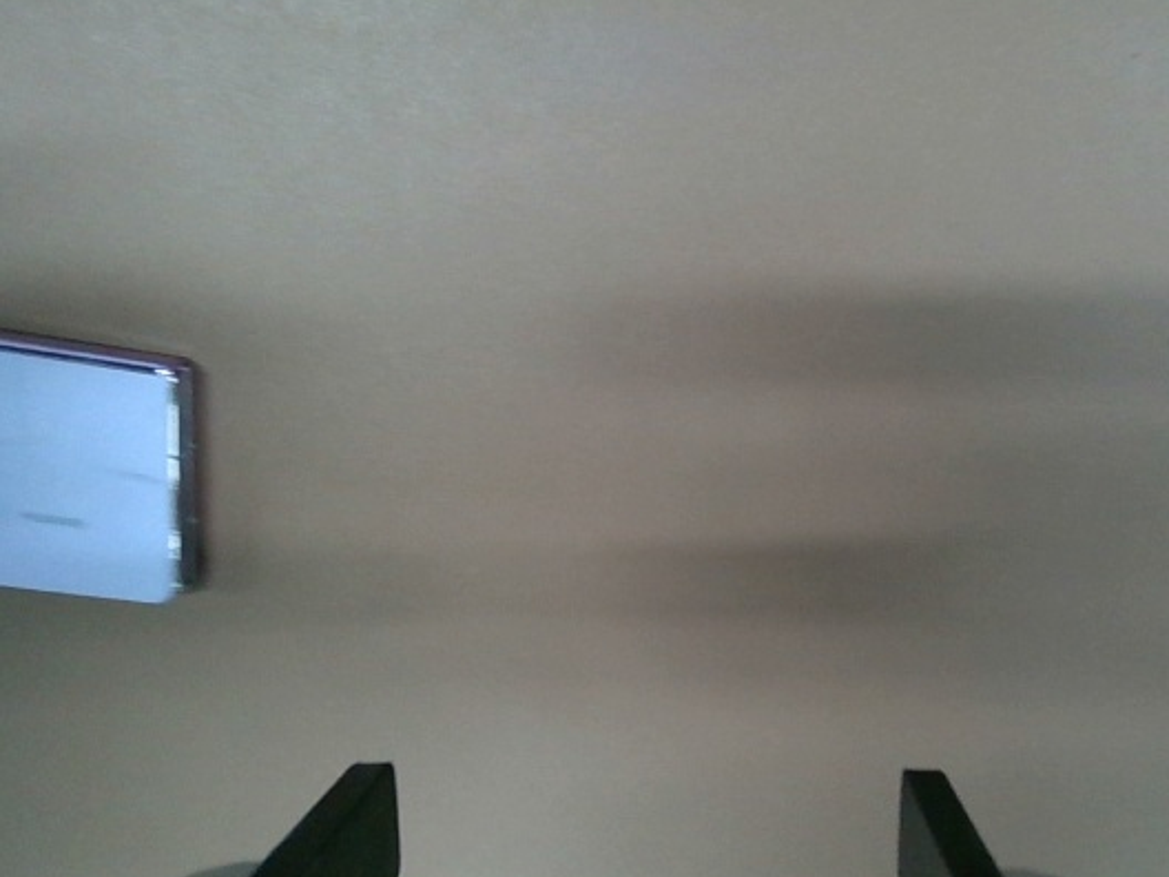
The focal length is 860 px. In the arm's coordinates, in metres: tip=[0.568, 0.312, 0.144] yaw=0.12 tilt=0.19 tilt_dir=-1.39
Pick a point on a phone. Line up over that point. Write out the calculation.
Phone: pixel (100, 503)
Spot straight below the gripper: (673, 523)
Error right in the picture ~ -0.186 m
Error up in the picture ~ 0.017 m
Picture right, in the arm's axes = (cos(yaw), sin(yaw)) = (cos(0.12), sin(0.12)) = (0.993, 0.120)
Picture up, in the arm's axes = (-sin(yaw), cos(yaw)) = (-0.120, 0.993)
Move = error right * picture right + error up * picture up = -0.186 * (0.993, 0.120) + 0.017 * (-0.120, 0.993) = (-0.187, -0.005) m
New position = tip + move = (0.568, 0.312) + (-0.187, -0.005) = (0.381, 0.307) m
Length of the move = sqrt((-0.187)**2 + (-0.005)**2) = 0.187 m
Lined up to begin with (within 0.02 m)? 0.187 >= 0.02, so no
